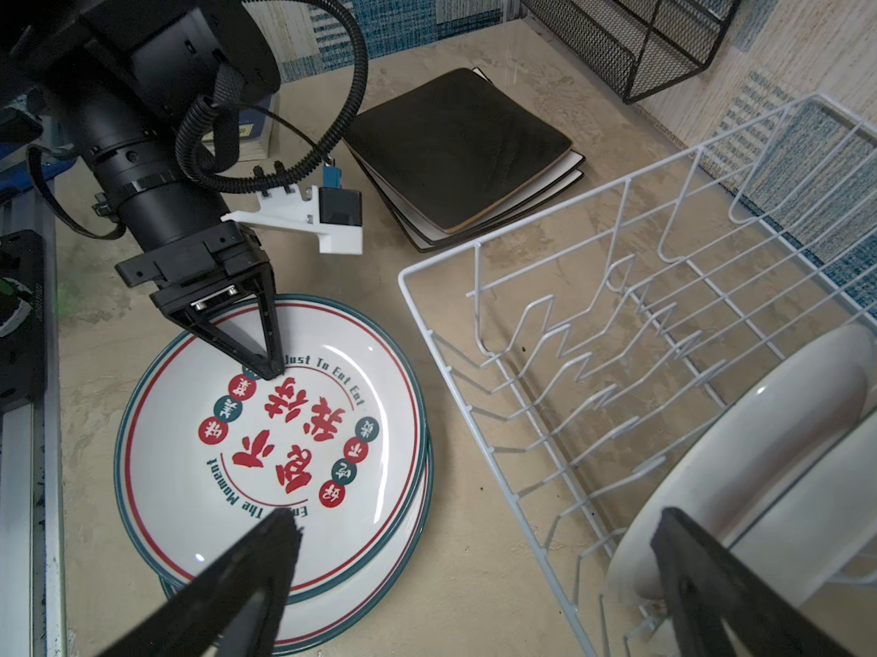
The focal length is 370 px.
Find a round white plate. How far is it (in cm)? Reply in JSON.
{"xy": [232, 445], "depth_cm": 28.8}
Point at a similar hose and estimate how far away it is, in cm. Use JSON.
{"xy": [199, 117], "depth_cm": 21.0}
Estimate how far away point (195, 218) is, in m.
0.234
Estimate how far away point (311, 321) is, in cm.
30.3
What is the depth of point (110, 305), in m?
0.366
